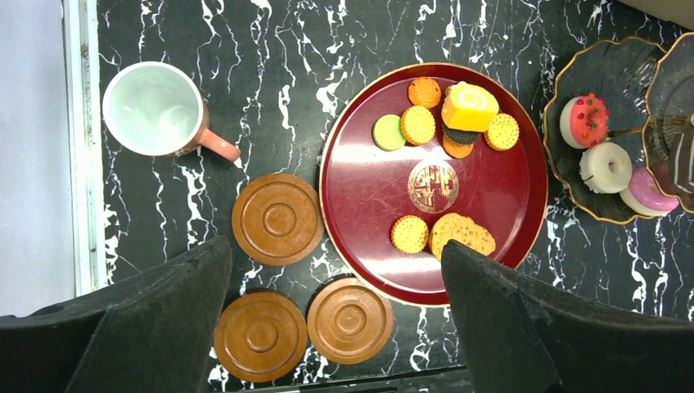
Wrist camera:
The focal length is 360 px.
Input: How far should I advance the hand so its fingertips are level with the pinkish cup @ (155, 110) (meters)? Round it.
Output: 0.23 meters
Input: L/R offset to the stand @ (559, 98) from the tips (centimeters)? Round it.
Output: right 29 centimeters
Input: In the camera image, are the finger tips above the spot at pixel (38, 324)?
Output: yes
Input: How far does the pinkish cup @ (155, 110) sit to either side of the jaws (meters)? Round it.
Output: left 0.19 meters
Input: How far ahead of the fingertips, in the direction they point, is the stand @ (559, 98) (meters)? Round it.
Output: 0.31 meters
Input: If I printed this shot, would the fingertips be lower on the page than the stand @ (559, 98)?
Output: yes
